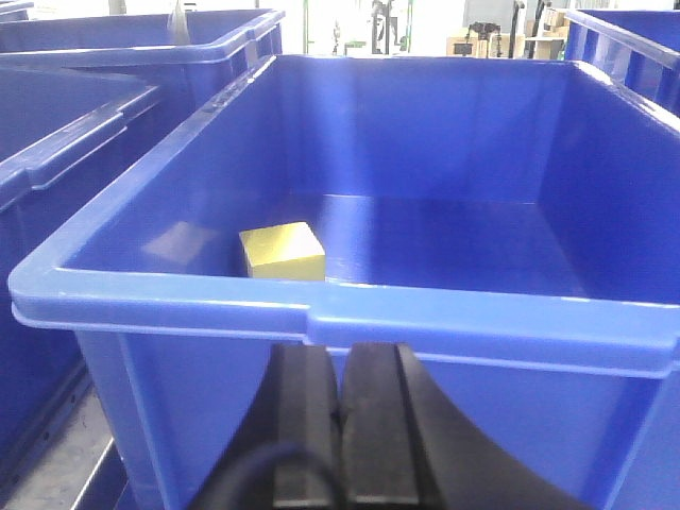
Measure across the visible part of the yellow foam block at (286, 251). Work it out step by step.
Real span ≈ 6.3 cm
Edge pixels: (244, 251), (323, 251)
Span in the image = 323 - 244 = 79 px
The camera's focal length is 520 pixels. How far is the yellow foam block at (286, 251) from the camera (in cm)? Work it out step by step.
Depth = focal length * real span / span in the image = 520 * 6.3 / 79 = 41.5 cm
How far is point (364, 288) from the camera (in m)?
0.191
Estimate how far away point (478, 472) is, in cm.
7.0
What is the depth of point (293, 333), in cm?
18.8
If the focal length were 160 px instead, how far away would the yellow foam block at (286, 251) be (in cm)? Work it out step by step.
Depth = focal length * real span / span in the image = 160 * 6.3 / 79 = 12.8 cm
